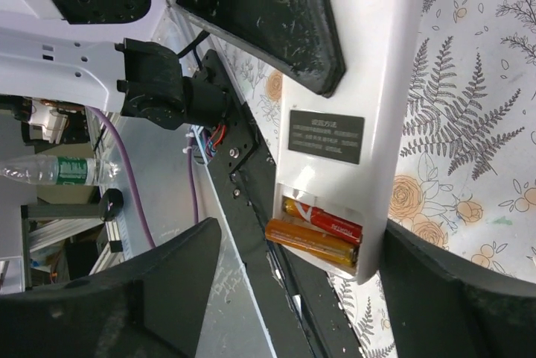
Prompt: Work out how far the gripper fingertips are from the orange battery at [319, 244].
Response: Approximately 2.0 cm

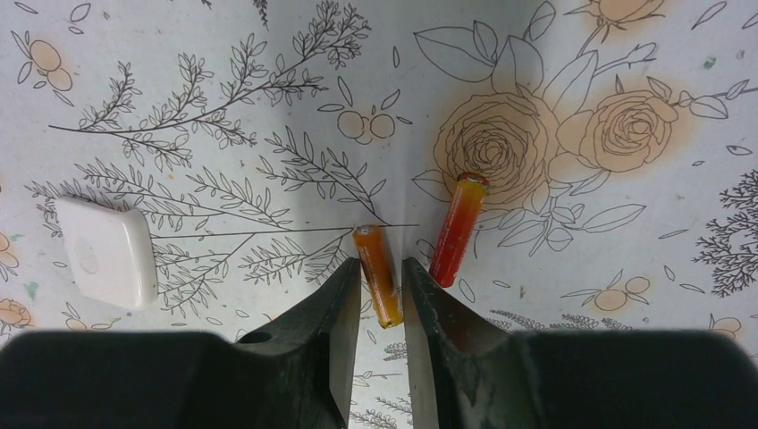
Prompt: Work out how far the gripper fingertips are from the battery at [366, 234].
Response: Approximately 1.5 cm

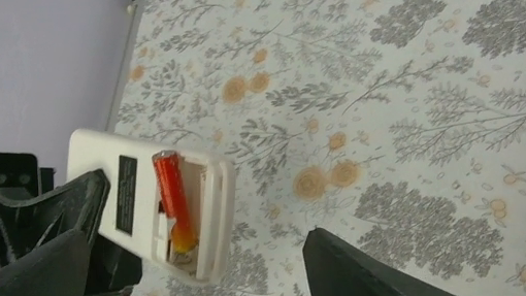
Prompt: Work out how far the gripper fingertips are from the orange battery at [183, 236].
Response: Approximately 3.0 cm

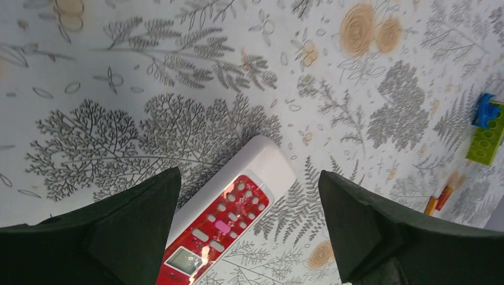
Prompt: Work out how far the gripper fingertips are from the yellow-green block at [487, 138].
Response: Approximately 43.4 cm

